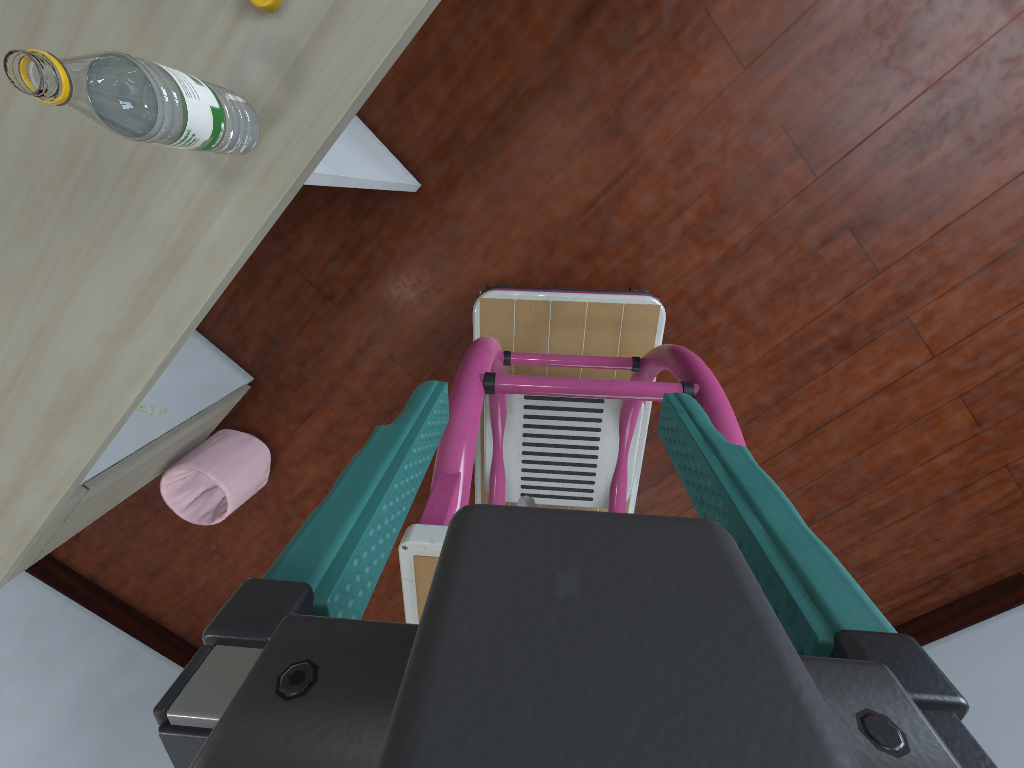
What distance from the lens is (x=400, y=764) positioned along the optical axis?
0.03 m

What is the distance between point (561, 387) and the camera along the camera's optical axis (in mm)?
615

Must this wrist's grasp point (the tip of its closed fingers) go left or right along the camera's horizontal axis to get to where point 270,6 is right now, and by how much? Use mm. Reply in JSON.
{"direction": "left", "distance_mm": 256}

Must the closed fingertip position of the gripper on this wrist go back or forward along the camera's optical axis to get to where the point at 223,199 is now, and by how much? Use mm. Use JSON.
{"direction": "forward", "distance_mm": 348}

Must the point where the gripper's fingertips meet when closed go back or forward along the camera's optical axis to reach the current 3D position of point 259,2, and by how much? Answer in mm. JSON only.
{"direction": "forward", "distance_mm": 260}

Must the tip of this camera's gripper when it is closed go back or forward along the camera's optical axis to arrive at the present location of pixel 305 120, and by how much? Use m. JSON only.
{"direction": "forward", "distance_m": 0.309}

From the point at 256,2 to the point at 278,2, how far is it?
0.02 m

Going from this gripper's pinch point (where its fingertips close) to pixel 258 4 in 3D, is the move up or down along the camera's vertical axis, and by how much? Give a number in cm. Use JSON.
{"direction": "up", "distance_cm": 38.3}

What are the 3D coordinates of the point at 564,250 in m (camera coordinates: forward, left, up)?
(1.236, -0.149, 0.380)

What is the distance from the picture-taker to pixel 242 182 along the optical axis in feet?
1.66

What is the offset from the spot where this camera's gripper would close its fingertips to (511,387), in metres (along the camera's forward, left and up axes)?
(0.452, 0.017, 0.004)

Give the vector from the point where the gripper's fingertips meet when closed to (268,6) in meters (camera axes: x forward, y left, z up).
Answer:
(0.263, 0.257, 0.383)

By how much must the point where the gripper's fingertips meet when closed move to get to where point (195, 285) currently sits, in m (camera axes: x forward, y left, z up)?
(0.392, 0.424, 0.136)

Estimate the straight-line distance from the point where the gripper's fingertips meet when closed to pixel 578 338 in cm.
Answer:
99.0

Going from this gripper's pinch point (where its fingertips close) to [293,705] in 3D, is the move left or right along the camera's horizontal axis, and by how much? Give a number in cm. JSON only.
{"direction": "left", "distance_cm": 4.1}

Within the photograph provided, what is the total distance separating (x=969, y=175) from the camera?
1096 mm

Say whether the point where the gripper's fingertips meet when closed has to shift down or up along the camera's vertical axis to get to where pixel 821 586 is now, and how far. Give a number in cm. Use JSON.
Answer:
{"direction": "down", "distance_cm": 2.8}

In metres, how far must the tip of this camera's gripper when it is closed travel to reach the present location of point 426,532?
0.28
